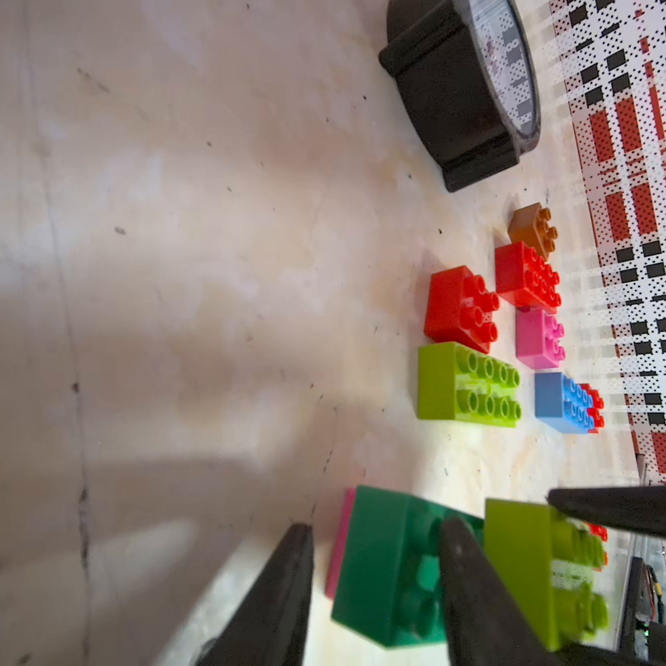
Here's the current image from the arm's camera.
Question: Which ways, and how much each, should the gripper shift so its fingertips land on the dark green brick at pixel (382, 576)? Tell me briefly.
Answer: Should be 2 mm right, 4 mm down and 6 mm back.

